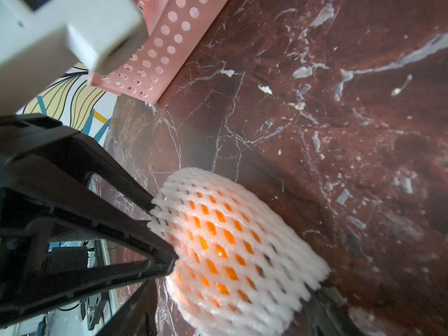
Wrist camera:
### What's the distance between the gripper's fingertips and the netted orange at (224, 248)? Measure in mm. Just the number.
19

